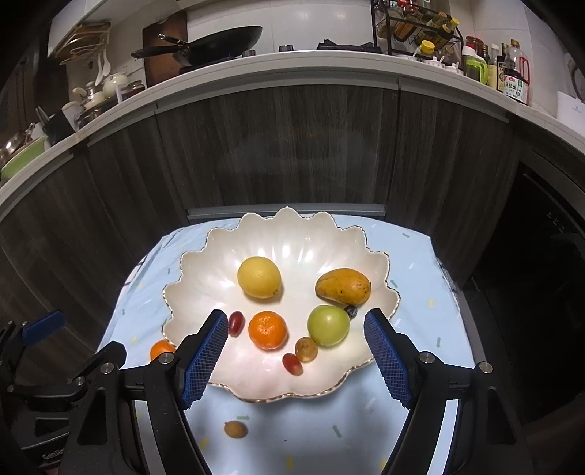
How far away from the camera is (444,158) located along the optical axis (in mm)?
451

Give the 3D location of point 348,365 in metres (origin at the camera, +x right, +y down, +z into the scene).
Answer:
(0.053, 0.112, 0.198)

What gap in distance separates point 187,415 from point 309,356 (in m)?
0.168

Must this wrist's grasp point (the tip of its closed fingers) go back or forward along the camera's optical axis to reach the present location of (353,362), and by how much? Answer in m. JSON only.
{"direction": "forward", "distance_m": 0.069}

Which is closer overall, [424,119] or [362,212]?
[424,119]

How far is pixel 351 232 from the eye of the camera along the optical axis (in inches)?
12.50

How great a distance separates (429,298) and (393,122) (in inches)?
15.22

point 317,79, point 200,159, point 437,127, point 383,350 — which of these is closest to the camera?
point 383,350

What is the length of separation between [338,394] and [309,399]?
0.109 feet

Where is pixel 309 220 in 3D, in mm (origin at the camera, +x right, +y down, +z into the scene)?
(21, -49, 352)

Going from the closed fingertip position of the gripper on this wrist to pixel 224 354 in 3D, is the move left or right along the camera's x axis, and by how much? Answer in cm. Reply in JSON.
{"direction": "left", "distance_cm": 8.9}

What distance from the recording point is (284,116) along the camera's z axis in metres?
0.436

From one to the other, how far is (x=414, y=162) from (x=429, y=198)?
0.124 meters

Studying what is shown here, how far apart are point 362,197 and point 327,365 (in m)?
0.454

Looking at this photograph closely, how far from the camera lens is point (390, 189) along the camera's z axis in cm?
53.8

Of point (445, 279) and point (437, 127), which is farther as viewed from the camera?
point (437, 127)

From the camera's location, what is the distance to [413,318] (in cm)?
26.7

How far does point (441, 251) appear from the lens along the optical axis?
2.176 feet

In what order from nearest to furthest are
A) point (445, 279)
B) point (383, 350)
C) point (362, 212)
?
point (383, 350) → point (445, 279) → point (362, 212)

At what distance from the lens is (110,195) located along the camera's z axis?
0.586 metres

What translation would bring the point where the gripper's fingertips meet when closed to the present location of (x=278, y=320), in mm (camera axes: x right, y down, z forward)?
(-21, 42, 119)

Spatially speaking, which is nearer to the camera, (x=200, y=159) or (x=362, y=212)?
(x=200, y=159)

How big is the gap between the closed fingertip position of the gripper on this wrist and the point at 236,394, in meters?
0.109

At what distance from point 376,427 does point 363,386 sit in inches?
2.10

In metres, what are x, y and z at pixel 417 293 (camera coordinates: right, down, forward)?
(0.179, 0.062, 0.294)

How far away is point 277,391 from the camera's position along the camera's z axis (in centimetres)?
19.4

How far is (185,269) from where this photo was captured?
29.2 cm
